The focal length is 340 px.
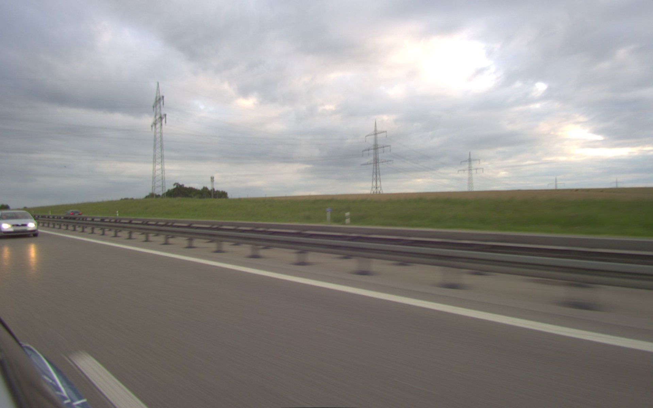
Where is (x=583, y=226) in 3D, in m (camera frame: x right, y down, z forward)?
(14.87, 1.28, 19.22)

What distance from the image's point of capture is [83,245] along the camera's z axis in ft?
45.7

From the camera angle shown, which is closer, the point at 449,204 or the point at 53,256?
the point at 53,256

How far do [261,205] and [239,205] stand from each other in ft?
15.0

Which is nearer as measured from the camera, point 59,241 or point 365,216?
point 59,241

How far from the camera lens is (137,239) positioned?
16.9m

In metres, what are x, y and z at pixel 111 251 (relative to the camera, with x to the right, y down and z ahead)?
(-7.30, 1.63, 11.81)

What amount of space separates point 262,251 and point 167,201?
227 feet

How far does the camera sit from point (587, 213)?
20.9 metres

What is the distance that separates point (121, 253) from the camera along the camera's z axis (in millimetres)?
11121

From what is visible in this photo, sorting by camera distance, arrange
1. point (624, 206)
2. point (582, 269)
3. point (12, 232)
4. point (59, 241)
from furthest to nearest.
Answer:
1. point (624, 206)
2. point (12, 232)
3. point (59, 241)
4. point (582, 269)

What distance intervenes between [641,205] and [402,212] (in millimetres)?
15795

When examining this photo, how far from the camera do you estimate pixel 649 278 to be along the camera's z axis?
443 centimetres

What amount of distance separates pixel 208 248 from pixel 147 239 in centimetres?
651

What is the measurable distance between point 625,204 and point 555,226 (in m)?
6.80

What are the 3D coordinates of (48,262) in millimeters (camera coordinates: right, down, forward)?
(-7552, 1609, 9397)

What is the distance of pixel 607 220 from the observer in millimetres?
19988

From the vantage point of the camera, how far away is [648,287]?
4437 millimetres

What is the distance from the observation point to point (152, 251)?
452 inches

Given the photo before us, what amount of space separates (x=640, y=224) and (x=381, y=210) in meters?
18.9

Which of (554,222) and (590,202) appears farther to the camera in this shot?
(590,202)

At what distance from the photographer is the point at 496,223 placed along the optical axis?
22708 mm

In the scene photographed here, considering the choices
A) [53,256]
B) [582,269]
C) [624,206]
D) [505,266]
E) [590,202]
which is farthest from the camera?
[590,202]
